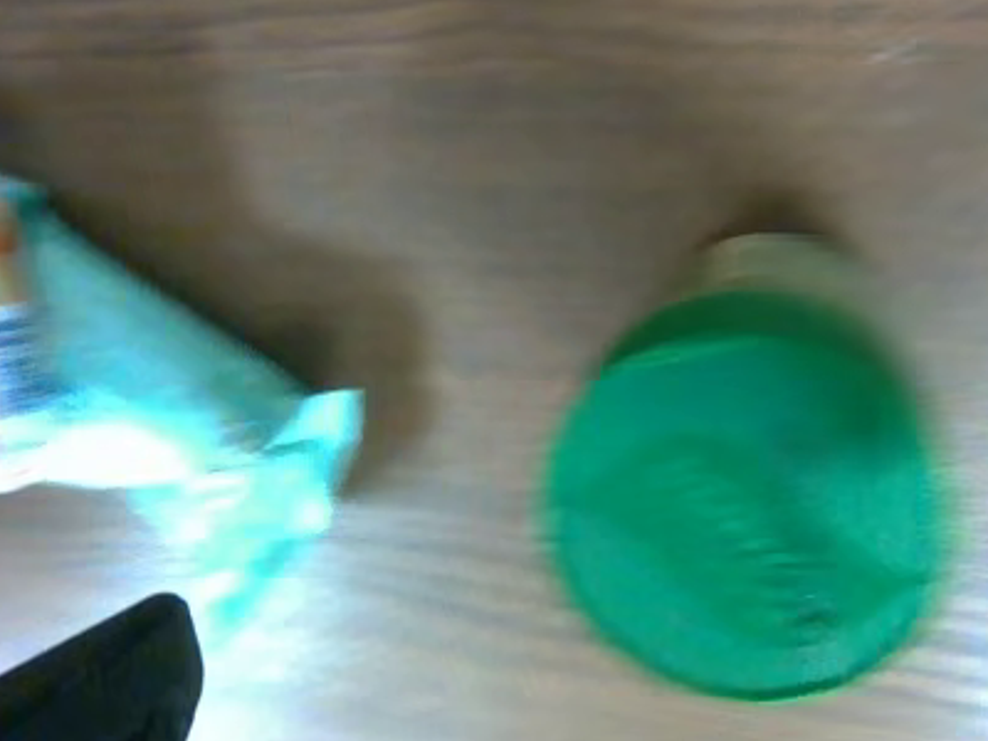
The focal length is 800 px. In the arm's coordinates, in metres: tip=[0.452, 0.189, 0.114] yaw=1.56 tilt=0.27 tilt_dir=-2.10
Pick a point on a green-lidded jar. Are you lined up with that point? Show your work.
Green-lidded jar: at (744, 495)
Going straight down, the gripper lands at: (629, 546)
Gap right in the image ≈ 0.016 m
Gap up in the image ≈ 0.010 m
Image right, in the arm's axes = (cos(yaw), sin(yaw)) = (cos(1.56), sin(1.56)) = (0.011, 1.000)
Image up, in the arm's axes = (-sin(yaw), cos(yaw)) = (-1.000, 0.011)
Move = gap right * image right + gap up * image up = 0.016 * (0.011, 1.000) + 0.010 * (-1.000, 0.011) = (-0.010, 0.016) m
Goal = tip + move = (0.452, 0.189) + (-0.010, 0.016) = (0.442, 0.205) m
Length of the move = sqrt((-0.010)^2 + 0.016^2) = 0.019 m
Lined up (within 0.02 m)? 0.019 < 0.02, so yes
